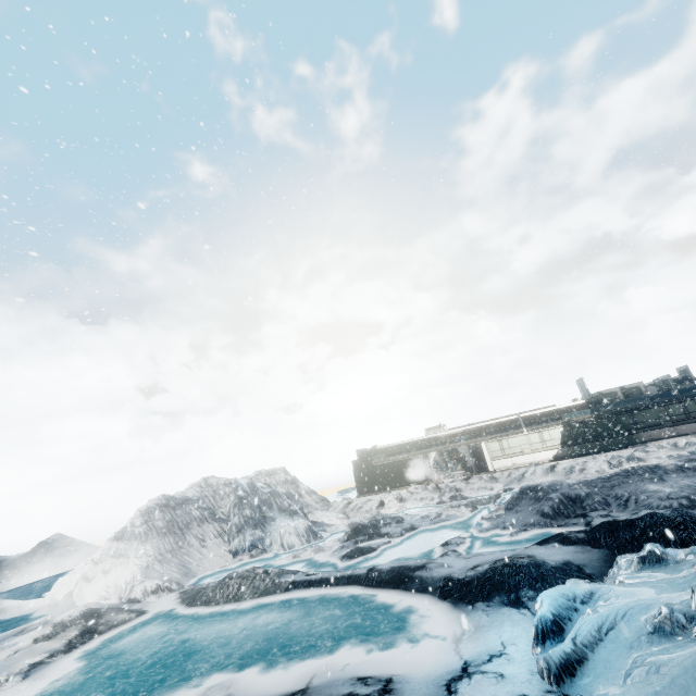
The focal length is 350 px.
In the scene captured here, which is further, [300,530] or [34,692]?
[300,530]

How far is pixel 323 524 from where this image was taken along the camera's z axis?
29016 millimetres

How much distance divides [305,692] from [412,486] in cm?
2877

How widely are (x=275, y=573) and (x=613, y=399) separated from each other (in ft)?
106

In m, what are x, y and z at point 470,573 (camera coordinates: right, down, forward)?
(3.99, 7.35, 11.34)

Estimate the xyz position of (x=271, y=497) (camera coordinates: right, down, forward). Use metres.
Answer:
(-6.69, 13.05, 30.38)

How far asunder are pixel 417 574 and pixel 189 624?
31.1ft

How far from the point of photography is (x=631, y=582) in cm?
789

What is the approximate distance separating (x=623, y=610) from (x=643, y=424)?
29564mm

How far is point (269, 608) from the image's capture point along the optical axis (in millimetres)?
13930

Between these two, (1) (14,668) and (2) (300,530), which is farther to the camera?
(2) (300,530)

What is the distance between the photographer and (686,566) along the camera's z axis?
24.0ft

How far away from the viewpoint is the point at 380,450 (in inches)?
1590

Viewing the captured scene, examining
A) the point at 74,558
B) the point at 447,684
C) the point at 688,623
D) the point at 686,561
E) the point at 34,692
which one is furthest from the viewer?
the point at 74,558

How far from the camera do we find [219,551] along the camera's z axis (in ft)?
80.1

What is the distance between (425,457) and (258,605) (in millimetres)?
24172

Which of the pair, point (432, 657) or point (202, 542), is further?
point (202, 542)

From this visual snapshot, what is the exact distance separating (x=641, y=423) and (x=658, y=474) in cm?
1582

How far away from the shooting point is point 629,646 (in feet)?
20.0

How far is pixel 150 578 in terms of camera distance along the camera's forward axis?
19.2 meters

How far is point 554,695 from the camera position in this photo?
5840 mm

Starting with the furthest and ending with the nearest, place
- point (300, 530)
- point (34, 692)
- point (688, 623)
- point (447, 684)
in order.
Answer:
point (300, 530) → point (34, 692) → point (447, 684) → point (688, 623)

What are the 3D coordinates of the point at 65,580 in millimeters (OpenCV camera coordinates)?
(-19462, 16013, 24000)
